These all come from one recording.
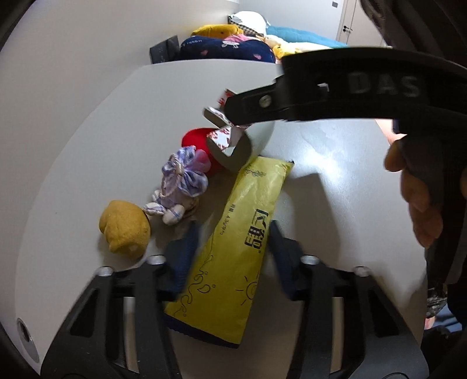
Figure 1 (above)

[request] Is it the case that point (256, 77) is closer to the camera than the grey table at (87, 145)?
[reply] No.
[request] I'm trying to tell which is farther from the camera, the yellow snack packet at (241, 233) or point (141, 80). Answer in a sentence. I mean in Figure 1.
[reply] Point (141, 80), it's more distant.
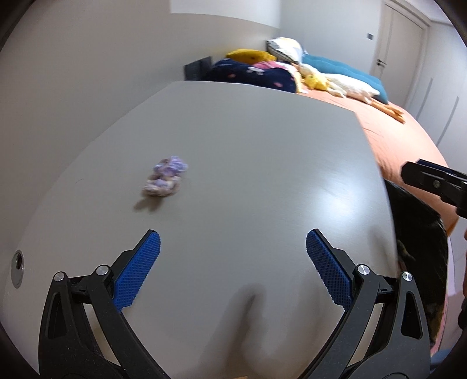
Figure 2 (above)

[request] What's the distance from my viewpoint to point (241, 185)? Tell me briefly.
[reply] Roughly 0.191 metres.
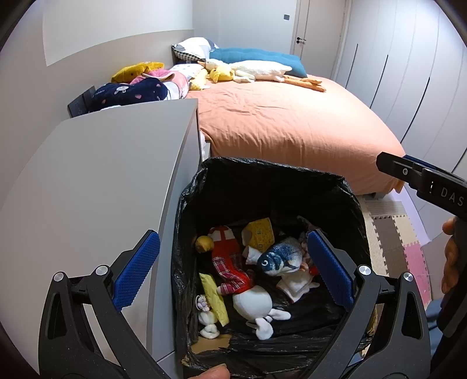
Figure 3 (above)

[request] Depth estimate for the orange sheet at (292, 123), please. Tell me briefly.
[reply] 0.905 metres from the camera.
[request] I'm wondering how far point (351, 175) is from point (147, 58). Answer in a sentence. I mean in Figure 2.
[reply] That's roughly 0.465 metres.
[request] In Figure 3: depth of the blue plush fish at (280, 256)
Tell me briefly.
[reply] Close to 0.343 metres.
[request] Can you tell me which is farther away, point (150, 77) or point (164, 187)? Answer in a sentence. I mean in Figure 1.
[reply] It would be point (150, 77).
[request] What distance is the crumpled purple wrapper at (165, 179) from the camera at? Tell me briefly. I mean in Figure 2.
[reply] Close to 0.170 metres.
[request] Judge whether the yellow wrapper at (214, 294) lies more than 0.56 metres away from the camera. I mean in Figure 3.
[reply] No.
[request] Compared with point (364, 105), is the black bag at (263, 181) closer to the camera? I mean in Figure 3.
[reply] Yes.
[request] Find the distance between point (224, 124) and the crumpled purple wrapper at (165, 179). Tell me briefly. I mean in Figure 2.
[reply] Estimated: 0.146 metres.
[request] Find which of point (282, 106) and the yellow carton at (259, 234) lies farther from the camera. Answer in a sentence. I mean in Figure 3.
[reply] I think point (282, 106).
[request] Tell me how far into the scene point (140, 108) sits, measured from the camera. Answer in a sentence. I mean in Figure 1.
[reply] It's about 0.217 metres away.
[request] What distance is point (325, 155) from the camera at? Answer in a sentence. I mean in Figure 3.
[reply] The depth is 0.856 metres.
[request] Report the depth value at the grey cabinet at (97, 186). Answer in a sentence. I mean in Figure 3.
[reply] It's roughly 0.203 metres from the lens.
